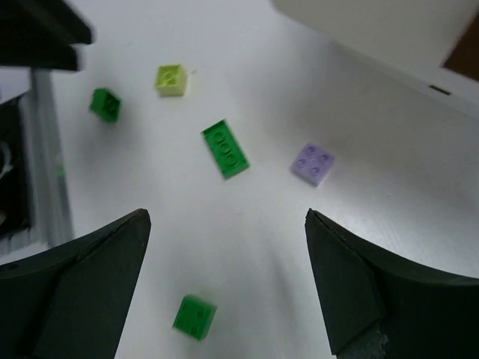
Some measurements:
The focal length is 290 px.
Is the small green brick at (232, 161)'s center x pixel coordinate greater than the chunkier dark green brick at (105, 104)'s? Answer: Yes.
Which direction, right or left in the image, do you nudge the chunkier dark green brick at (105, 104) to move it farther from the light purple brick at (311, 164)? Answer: Left.
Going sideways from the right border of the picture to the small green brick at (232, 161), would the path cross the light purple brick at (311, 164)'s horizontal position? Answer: Yes.
